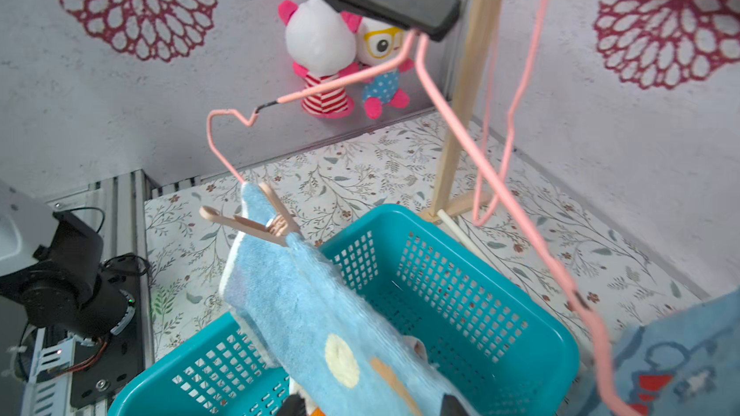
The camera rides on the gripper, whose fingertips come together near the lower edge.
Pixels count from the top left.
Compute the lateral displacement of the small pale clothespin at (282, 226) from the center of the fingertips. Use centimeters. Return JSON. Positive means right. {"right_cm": -6.4}
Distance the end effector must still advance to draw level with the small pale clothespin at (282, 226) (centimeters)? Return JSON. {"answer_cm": 12.7}
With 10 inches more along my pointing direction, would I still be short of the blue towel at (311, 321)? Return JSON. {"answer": false}
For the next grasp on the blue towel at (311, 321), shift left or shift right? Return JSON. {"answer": "left"}
